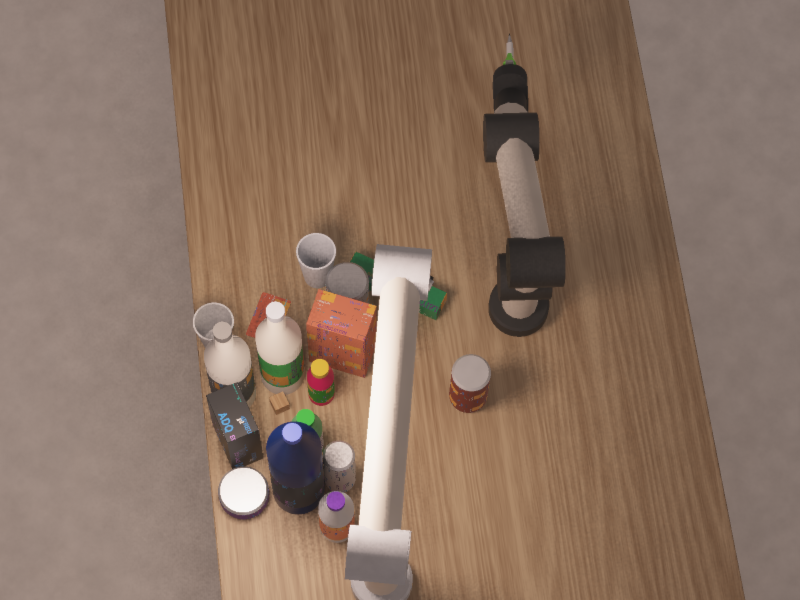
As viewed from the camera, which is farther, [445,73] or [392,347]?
[445,73]

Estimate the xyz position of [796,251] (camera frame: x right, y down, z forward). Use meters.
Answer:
(0.877, -0.107, 4.421)

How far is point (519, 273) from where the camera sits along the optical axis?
3.13 m

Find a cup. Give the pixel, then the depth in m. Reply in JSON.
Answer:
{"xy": [316, 258], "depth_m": 3.518}

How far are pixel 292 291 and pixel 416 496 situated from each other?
43.2 centimetres

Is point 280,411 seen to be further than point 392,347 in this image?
Yes

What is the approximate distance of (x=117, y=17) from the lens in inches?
181.74

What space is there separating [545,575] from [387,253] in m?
0.67

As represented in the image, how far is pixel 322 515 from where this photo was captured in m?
3.25

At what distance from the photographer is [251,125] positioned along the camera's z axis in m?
3.64

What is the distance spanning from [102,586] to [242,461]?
34.77 inches

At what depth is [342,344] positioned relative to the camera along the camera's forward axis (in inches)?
131.51

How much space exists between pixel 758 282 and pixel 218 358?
5.218ft

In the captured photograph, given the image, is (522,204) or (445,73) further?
(445,73)

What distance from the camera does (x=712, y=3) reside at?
15.266 feet

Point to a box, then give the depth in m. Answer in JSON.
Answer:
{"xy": [342, 332], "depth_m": 3.299}

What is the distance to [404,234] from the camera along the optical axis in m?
3.56

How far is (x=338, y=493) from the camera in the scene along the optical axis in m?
3.23

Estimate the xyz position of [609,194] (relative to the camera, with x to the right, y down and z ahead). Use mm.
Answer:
(378, -190, 3600)
